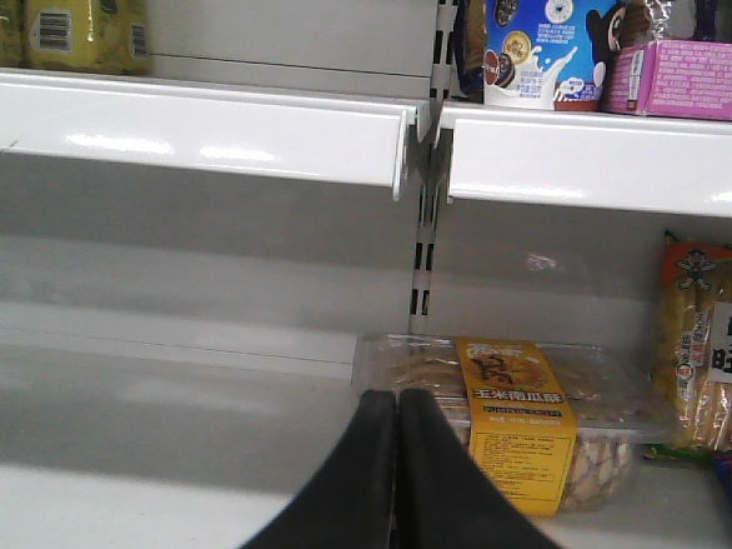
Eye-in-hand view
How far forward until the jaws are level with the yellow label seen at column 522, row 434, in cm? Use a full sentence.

In the gripper's forward direction, the gap from the tips to the yellow label seen at column 522, row 434 measures 26.1 cm.

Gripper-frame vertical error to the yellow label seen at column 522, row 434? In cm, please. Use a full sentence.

The TCP, moving up or down in the end effector's frame to center on the yellow label seen at column 522, row 434, needs to go 18.2 cm down.

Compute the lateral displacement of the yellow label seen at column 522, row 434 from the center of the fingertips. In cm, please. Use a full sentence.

The off-center distance of the yellow label seen at column 522, row 434 from the gripper centerline is 8.9 cm to the right.

